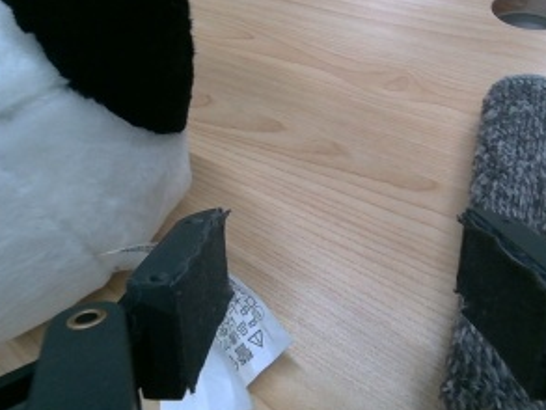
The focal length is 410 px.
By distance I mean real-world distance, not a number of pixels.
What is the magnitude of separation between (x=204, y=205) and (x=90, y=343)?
0.133 metres

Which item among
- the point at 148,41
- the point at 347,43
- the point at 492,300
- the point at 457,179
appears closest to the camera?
the point at 492,300

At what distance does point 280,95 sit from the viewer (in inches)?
9.04

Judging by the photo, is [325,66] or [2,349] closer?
[2,349]

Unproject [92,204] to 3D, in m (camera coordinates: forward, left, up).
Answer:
(0.137, 0.058, 0.000)

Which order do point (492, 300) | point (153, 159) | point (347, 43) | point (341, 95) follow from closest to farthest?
point (492, 300)
point (153, 159)
point (341, 95)
point (347, 43)

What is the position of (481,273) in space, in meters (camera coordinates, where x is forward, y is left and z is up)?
(0.088, -0.048, -0.016)

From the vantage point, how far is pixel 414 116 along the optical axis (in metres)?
0.203

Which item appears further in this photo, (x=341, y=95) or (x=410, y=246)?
(x=341, y=95)

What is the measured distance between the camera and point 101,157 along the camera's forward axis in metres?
0.135

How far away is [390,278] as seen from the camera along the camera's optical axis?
0.501 feet

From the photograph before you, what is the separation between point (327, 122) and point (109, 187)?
0.379ft

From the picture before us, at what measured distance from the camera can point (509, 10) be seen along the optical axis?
0.838 feet

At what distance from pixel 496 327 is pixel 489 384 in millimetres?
45

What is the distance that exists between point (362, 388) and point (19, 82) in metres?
0.136

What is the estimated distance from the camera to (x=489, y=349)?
0.386 feet

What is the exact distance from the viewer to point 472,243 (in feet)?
0.303

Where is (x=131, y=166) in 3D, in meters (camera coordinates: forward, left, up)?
(0.143, 0.048, 0.013)

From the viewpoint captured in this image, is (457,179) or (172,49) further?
(457,179)

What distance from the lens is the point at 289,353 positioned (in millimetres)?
143

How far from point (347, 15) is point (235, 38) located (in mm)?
76

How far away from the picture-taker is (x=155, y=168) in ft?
0.498

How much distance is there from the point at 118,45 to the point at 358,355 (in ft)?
0.407
